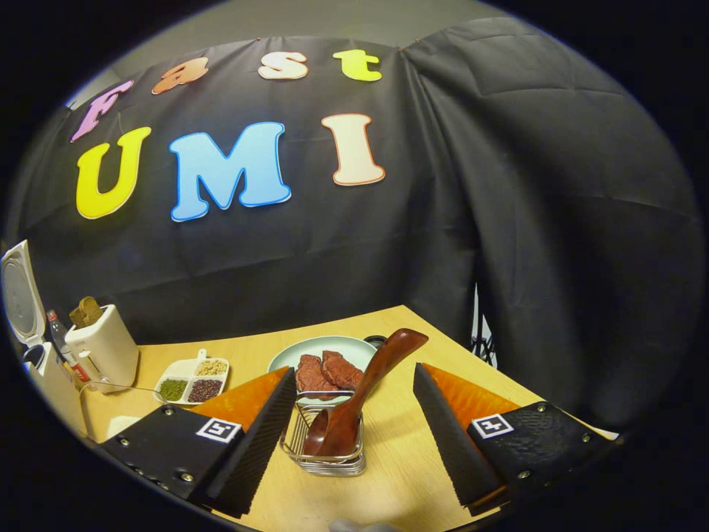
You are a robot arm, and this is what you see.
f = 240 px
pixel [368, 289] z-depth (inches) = 27.9
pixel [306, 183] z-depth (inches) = 24.5
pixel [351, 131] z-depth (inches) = 25.4
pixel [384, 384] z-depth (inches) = 13.1
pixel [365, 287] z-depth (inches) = 27.7
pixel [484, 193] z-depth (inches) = 24.6
